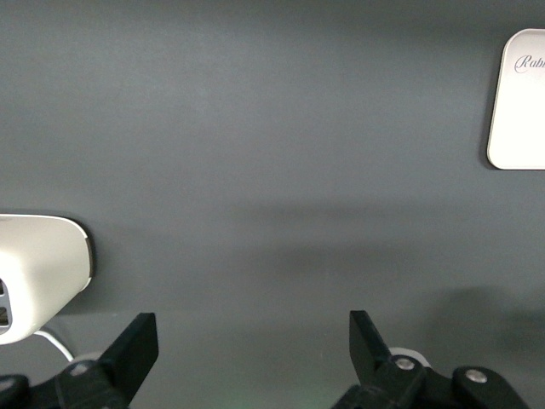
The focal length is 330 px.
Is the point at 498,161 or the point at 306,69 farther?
the point at 498,161

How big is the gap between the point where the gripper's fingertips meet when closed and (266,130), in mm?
409

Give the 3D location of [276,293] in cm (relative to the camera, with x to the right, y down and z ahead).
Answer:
(0.2, 15.4, 59.8)

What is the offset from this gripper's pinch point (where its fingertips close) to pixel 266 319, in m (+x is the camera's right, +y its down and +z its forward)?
(-0.005, 0.144, 0.445)

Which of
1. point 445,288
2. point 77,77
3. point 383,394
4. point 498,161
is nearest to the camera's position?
point 383,394

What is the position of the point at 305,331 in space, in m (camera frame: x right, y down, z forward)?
(0.057, 0.231, 0.620)

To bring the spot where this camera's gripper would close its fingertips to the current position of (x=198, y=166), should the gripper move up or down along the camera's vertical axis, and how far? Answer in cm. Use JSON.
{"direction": "up", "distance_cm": 12.9}

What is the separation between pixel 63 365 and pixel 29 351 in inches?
2.49

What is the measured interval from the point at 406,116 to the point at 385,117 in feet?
0.119

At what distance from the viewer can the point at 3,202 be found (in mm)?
523

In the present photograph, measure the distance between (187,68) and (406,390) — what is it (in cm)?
51.2

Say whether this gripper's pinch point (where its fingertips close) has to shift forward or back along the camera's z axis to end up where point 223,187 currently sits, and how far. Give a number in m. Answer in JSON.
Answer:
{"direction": "forward", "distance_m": 0.380}

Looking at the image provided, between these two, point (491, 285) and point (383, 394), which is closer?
point (383, 394)

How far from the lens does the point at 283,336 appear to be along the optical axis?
24.40 inches

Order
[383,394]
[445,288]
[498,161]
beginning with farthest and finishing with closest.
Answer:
[445,288], [498,161], [383,394]

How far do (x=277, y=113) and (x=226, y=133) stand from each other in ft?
0.285

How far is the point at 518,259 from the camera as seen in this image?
61.9 centimetres

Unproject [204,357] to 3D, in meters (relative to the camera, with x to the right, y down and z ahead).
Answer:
(-0.132, 0.281, 0.617)

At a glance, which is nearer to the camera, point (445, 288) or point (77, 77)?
point (77, 77)

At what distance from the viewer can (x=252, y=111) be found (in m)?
0.520

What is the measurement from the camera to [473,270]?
2.025 ft

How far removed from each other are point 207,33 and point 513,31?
48.2 cm

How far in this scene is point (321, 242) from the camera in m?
0.581

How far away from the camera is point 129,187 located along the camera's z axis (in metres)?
0.532

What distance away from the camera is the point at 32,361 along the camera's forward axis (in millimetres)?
594

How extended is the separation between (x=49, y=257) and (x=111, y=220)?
12.0 cm

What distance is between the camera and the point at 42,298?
41.6 cm
